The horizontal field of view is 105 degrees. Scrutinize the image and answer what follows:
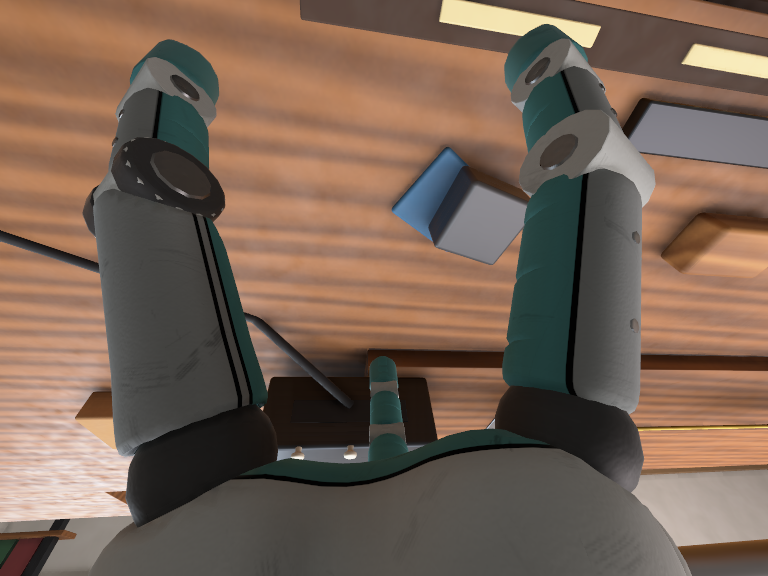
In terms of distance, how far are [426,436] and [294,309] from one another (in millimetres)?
310

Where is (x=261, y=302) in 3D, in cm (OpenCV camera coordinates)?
(-19.8, 2.3, 47.8)

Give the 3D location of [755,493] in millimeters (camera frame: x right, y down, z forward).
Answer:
(5117, 2830, 4065)

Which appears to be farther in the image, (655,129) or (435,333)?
(435,333)

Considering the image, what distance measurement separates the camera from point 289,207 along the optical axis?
371 mm

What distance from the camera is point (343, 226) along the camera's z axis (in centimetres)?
39.4

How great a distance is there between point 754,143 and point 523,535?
549mm

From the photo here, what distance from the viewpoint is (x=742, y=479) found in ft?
13.733

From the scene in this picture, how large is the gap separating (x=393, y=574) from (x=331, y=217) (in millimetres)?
381

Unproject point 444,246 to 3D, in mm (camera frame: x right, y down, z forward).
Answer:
(73, -50, 354)

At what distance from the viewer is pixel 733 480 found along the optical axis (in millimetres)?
4160

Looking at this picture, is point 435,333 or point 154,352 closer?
point 154,352

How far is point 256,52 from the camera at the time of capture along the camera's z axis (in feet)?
0.879

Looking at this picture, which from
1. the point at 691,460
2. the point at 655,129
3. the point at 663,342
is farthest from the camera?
the point at 691,460

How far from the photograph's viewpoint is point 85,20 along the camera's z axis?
247 millimetres

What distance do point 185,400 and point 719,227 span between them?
594mm

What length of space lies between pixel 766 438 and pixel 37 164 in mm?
2164

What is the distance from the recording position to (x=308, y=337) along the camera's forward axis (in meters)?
0.546

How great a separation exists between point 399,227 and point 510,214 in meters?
0.140

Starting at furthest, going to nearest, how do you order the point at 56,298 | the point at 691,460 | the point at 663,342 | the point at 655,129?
the point at 691,460 → the point at 663,342 → the point at 56,298 → the point at 655,129

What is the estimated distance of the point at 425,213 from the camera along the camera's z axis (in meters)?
0.379

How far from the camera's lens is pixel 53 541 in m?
2.031

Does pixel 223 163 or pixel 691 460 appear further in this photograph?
pixel 691 460
